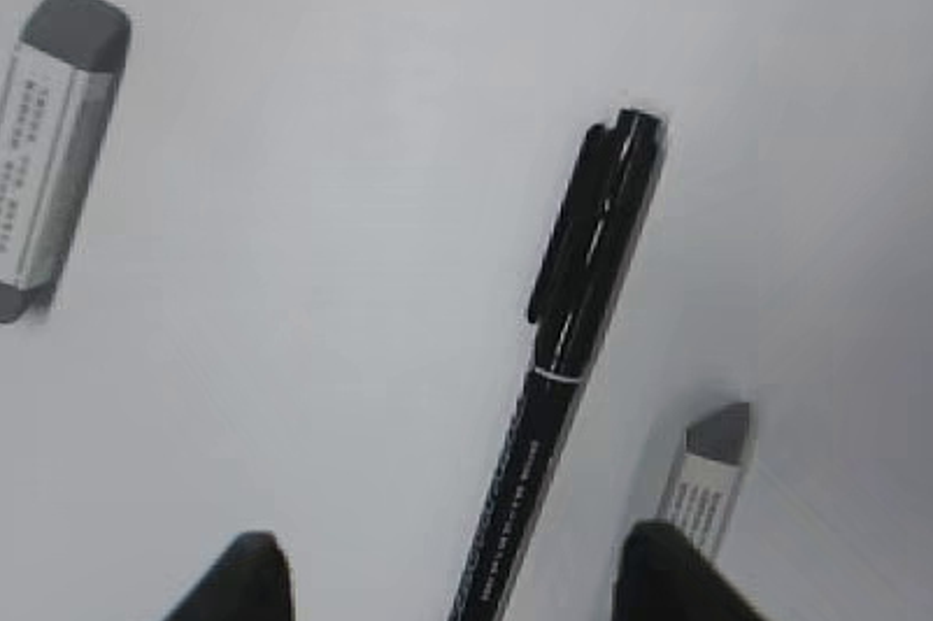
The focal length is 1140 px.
[request] Figure out whether the pen at (603, 205) lies left or right of the hand.
[reply] right
[request] in my own camera frame should I move up or down so I'm pointing straight at the pen at (603, 205)
[reply] up
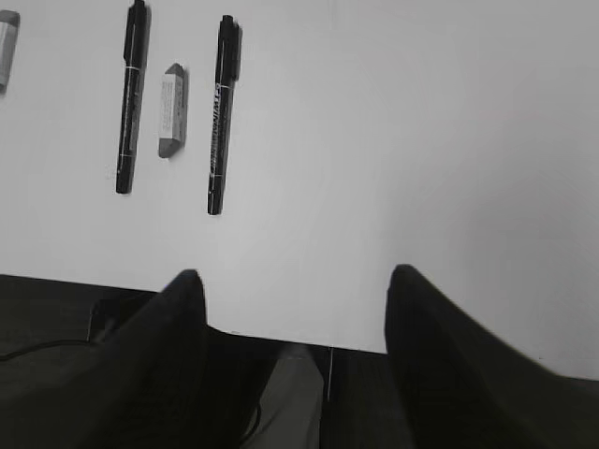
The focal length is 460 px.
[request] Figure out whether the eraser at (173, 112) lies left or right of the hand.
[reply] left
